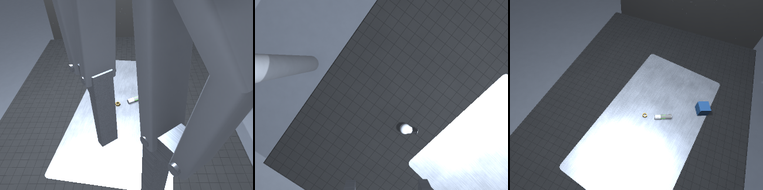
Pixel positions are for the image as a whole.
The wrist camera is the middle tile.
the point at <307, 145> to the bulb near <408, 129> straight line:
207 mm
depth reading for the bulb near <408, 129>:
437 mm
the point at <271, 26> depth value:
1289 mm
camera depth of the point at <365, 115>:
449 mm
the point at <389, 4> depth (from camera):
417 mm
